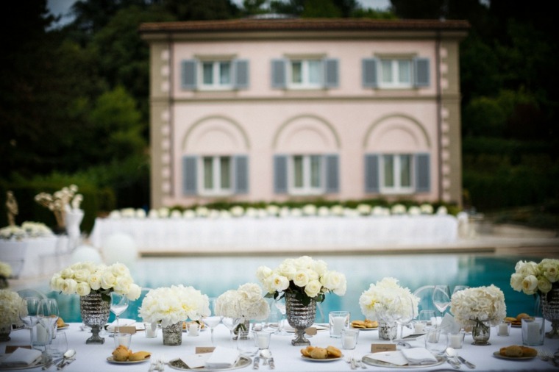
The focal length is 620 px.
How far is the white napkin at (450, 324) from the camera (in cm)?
327.7
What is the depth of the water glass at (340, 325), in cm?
359.4
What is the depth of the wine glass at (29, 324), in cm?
352.3
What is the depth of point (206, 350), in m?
3.23
